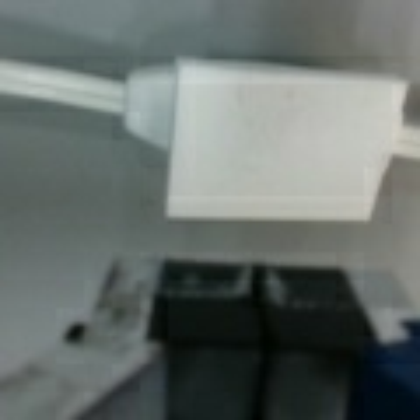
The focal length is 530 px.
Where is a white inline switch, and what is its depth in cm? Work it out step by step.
Location: (271, 145)
Endpoints: (155, 140), (397, 140)
Size in the image = 397 - 155 = 242 px
Physical size: about 4.8 cm
Distance from the camera = focal length * physical size / size in the image = 530 * 4.8 / 242 = 10.5 cm
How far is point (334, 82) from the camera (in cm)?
9.8
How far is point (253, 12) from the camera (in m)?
0.115
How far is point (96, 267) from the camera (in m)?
0.144
